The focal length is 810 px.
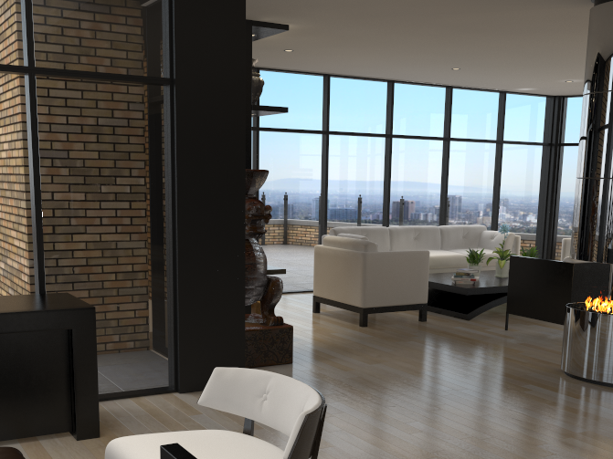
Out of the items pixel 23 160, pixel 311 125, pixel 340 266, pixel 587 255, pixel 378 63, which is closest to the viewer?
pixel 23 160

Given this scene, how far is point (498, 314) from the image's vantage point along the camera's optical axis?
29.4 ft

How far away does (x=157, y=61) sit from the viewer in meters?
5.28

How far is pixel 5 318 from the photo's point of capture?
4.13 meters

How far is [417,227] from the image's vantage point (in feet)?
35.9

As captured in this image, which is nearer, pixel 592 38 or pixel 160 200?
pixel 160 200

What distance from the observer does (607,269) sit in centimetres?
746

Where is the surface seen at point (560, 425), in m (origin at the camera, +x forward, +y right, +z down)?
(4.77, 1.54, 1.18)

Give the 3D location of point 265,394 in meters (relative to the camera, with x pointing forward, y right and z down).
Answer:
(3.17, -0.16, 0.66)

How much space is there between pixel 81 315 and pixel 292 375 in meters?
2.05

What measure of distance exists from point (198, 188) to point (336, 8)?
6.79 ft

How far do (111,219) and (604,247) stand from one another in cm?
340

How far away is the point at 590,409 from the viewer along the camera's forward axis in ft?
16.9

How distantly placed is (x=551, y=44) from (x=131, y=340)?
16.5 feet

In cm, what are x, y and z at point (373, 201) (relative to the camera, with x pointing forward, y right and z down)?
(1097, 89, -37)

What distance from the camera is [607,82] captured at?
18.9 feet

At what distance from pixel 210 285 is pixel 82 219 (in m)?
0.93

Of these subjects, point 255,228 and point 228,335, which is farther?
point 255,228

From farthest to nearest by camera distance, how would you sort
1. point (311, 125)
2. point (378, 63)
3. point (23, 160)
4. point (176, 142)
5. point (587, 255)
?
point (311, 125), point (378, 63), point (587, 255), point (176, 142), point (23, 160)

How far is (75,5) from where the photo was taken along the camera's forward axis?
16.4 feet

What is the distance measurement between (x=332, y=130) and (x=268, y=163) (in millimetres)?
1023

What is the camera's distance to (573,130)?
12.4 m

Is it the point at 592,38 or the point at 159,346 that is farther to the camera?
the point at 592,38
